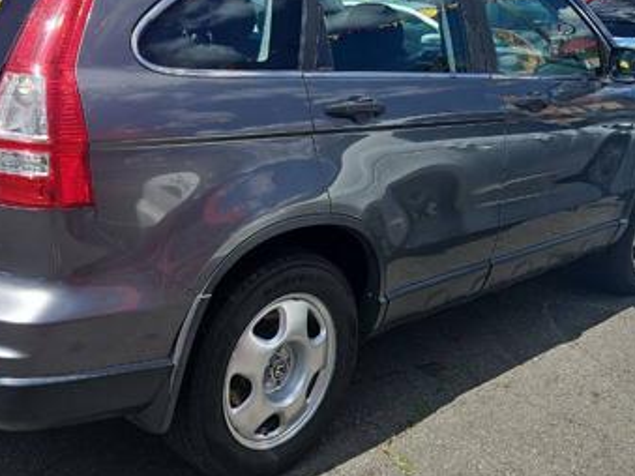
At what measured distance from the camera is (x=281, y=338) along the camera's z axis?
2.71m

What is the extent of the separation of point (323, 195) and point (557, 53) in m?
1.82

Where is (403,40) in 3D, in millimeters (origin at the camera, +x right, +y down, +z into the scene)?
(309, -718, 3058)

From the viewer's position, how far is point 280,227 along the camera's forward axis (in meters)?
2.50

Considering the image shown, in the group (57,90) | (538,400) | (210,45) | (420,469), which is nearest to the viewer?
(57,90)

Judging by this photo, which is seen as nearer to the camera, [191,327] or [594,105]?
[191,327]

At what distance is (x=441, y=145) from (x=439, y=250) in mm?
403

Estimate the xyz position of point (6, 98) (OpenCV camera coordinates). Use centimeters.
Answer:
(-78, -35, 202)

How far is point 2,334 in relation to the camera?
2047 millimetres

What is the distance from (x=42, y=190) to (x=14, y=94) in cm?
25

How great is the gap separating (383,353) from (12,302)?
7.11ft

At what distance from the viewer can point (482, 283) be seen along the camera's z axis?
3577mm

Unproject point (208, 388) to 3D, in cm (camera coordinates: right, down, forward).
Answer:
(-33, 45, 251)

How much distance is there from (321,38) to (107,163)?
3.08ft

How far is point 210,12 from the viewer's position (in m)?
2.40

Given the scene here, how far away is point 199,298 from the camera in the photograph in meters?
2.34

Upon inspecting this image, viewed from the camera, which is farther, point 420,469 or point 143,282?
point 420,469

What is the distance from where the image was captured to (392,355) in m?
3.89

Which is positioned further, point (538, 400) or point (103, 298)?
point (538, 400)

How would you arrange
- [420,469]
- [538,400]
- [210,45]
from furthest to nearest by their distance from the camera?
[538,400] → [420,469] → [210,45]

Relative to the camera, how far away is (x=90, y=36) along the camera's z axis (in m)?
2.10

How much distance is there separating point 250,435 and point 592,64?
2.55 metres

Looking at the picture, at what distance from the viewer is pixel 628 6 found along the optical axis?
6.89m
